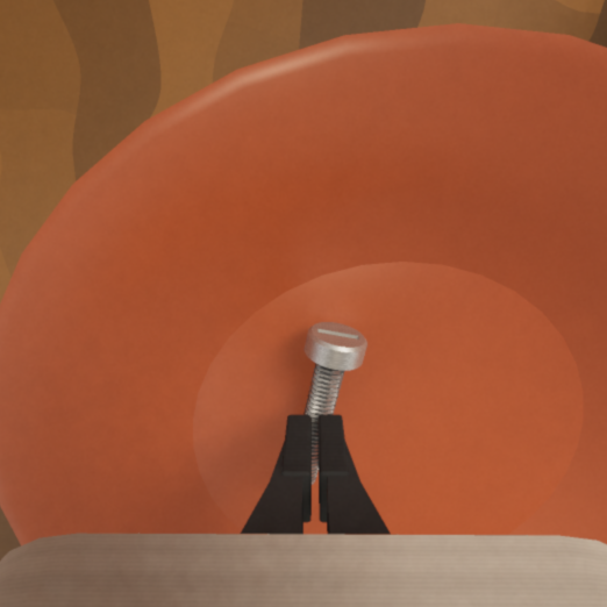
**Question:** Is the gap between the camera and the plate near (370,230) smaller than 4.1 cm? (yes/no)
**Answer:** No

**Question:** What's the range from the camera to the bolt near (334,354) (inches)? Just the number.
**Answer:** 3.6

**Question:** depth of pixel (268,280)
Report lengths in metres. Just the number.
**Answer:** 0.098

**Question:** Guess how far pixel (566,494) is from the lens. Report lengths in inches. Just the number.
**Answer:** 4.9

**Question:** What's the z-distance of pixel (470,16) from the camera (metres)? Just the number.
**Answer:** 0.082

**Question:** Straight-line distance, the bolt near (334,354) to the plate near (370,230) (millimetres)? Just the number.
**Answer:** 30

